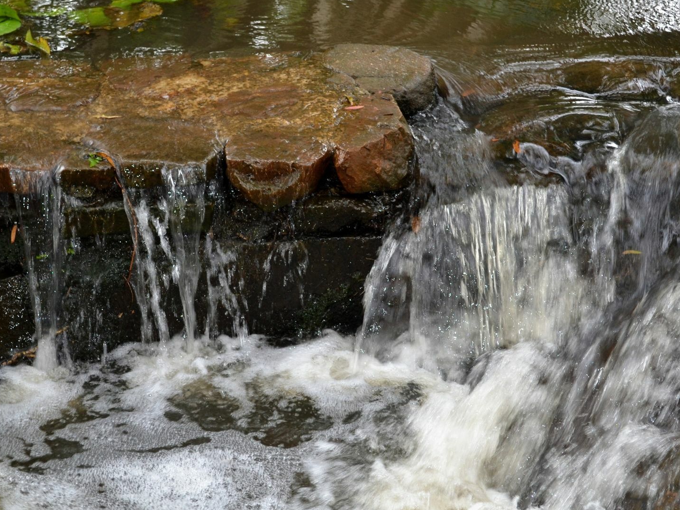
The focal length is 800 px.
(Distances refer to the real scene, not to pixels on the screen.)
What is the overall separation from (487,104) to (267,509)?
189cm

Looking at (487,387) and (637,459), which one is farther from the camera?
(487,387)

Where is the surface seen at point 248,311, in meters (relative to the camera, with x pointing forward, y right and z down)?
(3.00, -0.34, 0.21)

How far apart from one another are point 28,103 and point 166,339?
1.04m

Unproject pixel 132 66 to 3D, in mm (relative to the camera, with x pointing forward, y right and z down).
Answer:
(3350, -874, -793)

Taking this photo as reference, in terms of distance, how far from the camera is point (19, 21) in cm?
393

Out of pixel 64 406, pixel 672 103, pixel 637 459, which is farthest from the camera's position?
pixel 672 103

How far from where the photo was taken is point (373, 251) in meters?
2.90

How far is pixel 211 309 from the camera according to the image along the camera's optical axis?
2971 mm

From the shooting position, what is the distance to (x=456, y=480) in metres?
2.50

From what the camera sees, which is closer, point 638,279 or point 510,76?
point 638,279

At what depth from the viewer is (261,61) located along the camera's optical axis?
340 centimetres

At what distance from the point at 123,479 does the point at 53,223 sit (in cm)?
88

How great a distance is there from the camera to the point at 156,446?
2.62m

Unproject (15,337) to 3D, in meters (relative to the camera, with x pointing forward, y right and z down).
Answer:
(2.89, -1.17, 0.30)

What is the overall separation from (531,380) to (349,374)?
0.65 metres

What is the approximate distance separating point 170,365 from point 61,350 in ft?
1.31

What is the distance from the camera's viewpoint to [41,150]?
2718mm

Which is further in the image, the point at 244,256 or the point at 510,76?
the point at 510,76

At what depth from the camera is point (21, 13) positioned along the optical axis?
409cm

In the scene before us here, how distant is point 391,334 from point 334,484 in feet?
2.39

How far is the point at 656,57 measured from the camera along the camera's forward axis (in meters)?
3.69

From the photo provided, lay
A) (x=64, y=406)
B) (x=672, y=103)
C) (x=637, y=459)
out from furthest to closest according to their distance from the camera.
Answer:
(x=672, y=103)
(x=64, y=406)
(x=637, y=459)
